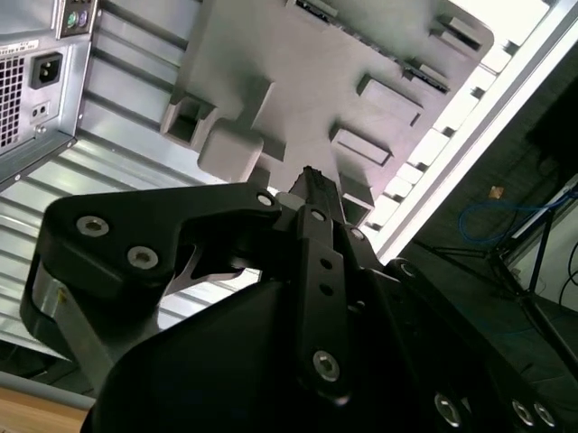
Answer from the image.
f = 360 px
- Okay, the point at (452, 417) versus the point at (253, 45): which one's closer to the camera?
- The point at (452, 417), I think.
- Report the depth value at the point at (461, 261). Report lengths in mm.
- It's about 1364 millimetres away.
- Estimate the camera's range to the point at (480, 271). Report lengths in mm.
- Close to 1384 millimetres.
